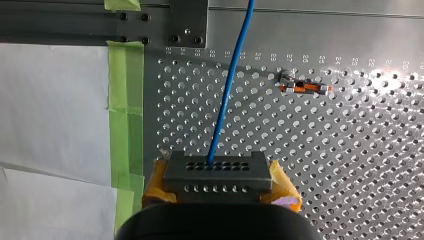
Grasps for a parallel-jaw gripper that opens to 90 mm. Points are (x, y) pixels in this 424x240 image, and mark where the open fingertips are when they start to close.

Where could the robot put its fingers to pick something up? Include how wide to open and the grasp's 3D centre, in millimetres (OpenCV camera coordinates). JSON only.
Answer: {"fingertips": [[296, 103], [302, 67]], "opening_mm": 32, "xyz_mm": [75, -37, 262]}

